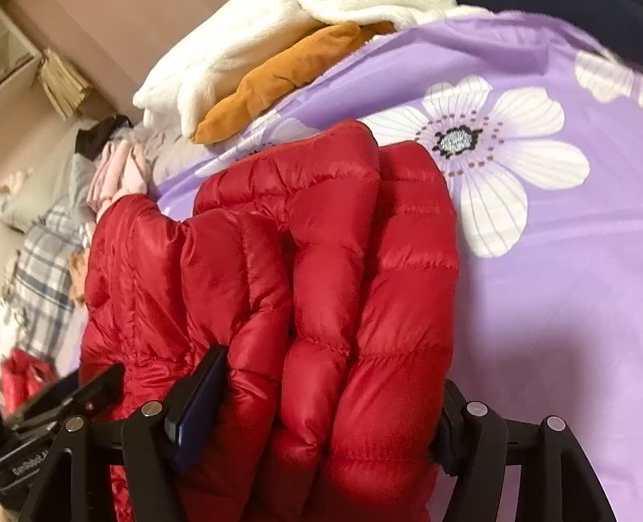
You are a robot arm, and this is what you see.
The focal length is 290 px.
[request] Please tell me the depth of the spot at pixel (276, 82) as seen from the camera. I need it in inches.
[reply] The depth is 14.8 inches.
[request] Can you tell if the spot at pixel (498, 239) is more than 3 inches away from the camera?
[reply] Yes.
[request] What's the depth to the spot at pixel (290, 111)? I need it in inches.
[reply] The depth is 15.1 inches.
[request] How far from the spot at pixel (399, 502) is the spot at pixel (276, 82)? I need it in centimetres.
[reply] approx 46.8 centimetres
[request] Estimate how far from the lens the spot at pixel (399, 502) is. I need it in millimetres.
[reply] It's 66 millimetres away.
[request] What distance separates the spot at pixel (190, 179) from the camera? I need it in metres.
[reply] It's about 0.529 metres away.
